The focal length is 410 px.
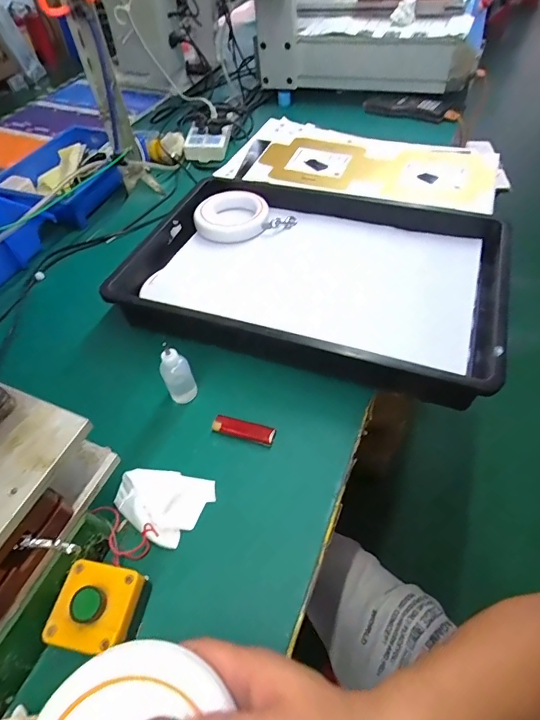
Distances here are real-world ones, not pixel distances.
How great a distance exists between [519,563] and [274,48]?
65.35 inches

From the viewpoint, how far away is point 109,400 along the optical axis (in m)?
0.653

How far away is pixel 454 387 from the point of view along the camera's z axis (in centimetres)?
47.9

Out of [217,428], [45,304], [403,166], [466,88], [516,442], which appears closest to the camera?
[217,428]

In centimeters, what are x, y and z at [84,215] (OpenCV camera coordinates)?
(-37.5, -29.1, 83.7)

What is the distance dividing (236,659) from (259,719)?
0.143 feet

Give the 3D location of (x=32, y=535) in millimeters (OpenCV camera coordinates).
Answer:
(-202, 149, 352)

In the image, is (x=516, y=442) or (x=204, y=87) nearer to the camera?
(x=204, y=87)

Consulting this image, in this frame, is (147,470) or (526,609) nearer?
(526,609)

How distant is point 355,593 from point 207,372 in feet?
1.322

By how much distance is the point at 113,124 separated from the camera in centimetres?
76.6

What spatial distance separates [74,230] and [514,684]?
927 millimetres

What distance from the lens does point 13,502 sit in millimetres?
333

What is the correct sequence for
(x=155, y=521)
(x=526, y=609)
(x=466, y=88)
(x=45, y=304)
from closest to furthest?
(x=526, y=609)
(x=155, y=521)
(x=45, y=304)
(x=466, y=88)

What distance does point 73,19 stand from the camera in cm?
65.3

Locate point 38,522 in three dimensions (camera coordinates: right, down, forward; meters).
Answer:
(-0.199, 0.140, 0.357)

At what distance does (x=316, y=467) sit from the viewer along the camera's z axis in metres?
0.513

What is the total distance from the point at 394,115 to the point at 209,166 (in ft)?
1.698

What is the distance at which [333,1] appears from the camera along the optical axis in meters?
1.038

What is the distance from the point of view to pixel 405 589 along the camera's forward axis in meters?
0.602

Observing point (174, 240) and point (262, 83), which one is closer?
point (174, 240)

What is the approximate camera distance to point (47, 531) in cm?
36.1

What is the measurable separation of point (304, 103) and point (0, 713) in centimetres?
134.5
